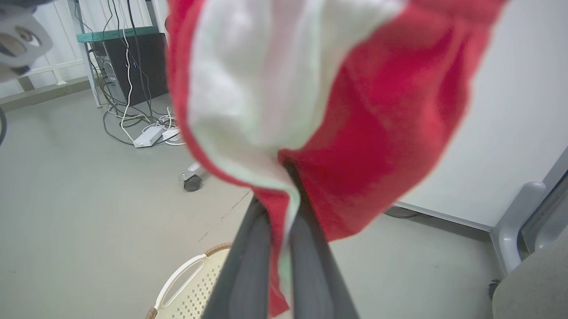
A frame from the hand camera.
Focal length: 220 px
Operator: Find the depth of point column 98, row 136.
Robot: approx. 1228 millimeters
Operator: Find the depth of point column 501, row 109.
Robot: approx. 423 millimeters
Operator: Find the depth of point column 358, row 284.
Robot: approx. 521 millimeters
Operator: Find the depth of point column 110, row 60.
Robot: approx. 1437 millimeters
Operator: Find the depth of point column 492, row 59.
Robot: approx. 392 millimeters
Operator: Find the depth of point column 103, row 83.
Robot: approx. 1622 millimeters
